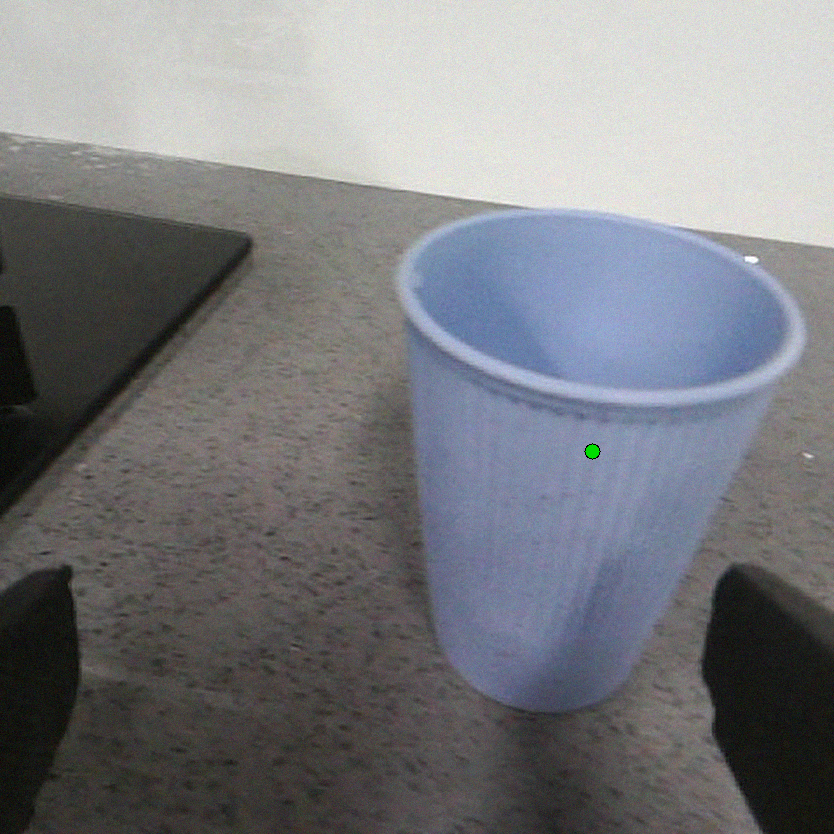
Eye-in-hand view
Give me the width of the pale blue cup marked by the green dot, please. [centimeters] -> ~7.1 cm
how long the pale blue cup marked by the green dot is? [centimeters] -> ~10.8 cm
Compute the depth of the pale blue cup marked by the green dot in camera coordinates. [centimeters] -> ~15.3 cm
